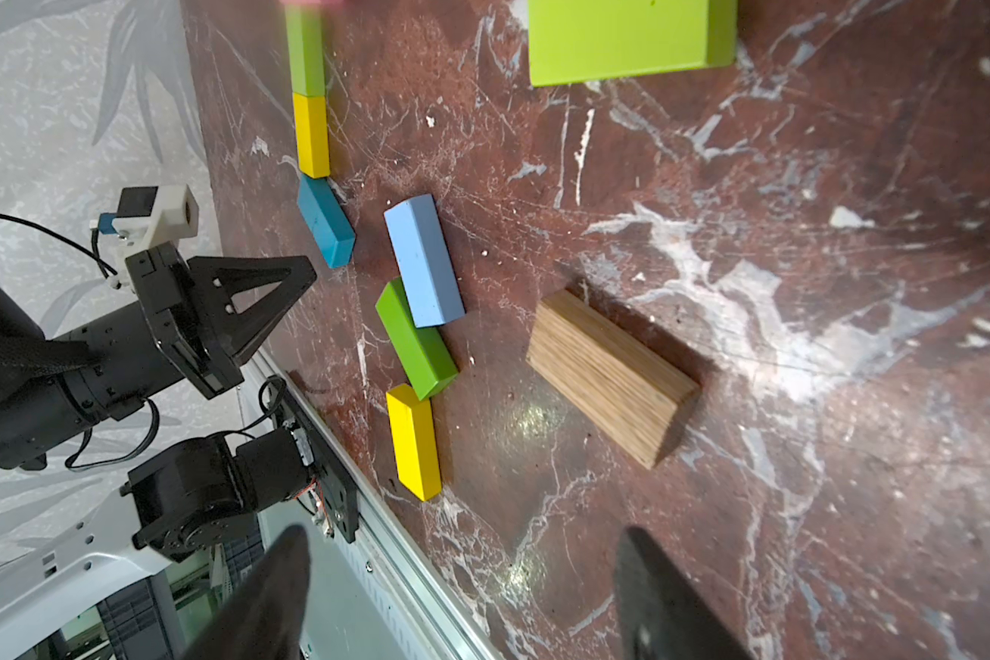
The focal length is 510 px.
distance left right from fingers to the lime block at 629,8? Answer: 4.5 centimeters to the right
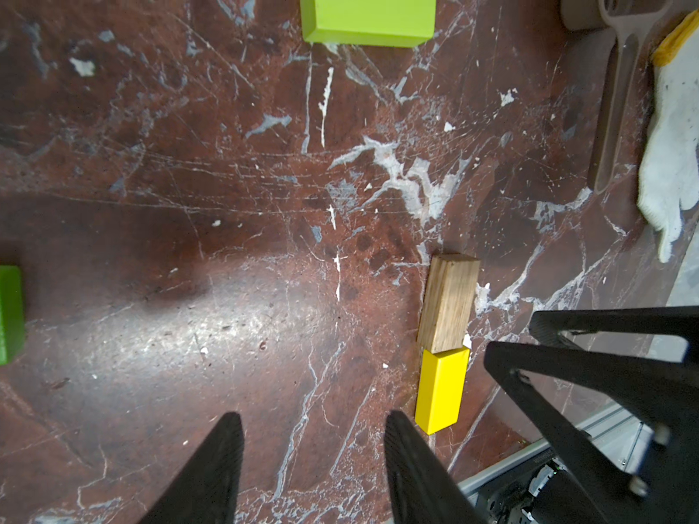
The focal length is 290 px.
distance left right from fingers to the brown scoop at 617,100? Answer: 20.6 centimeters to the right
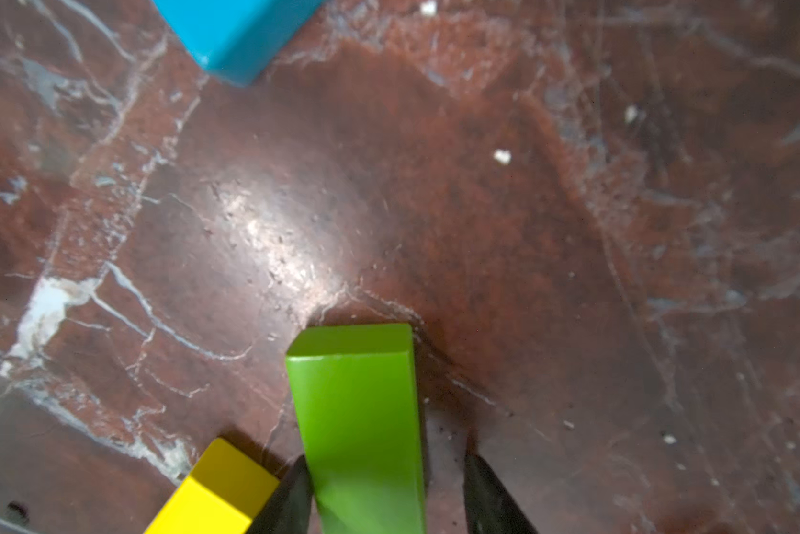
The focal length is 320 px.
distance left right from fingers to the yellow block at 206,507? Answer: 5.3 centimeters to the left
